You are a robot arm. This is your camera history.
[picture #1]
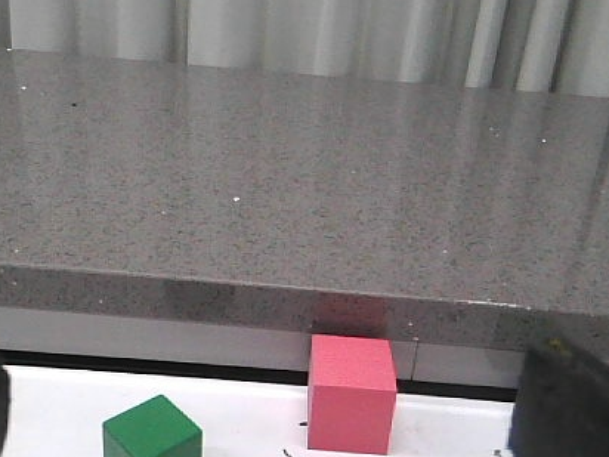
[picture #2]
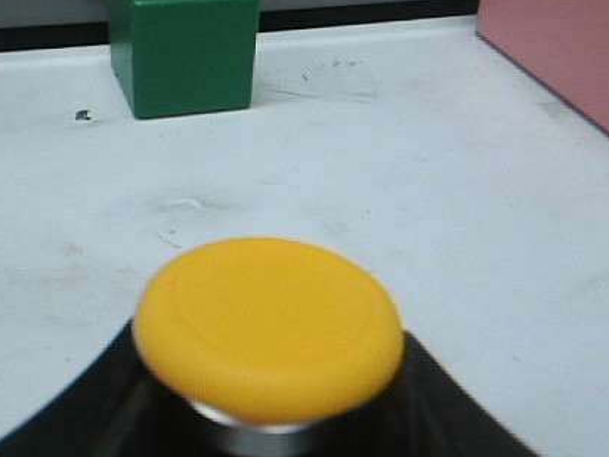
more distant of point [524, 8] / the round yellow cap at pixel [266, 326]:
point [524, 8]
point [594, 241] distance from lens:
26 cm
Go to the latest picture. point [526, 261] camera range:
25 cm
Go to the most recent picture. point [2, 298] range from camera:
20 cm
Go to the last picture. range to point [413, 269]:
24 cm
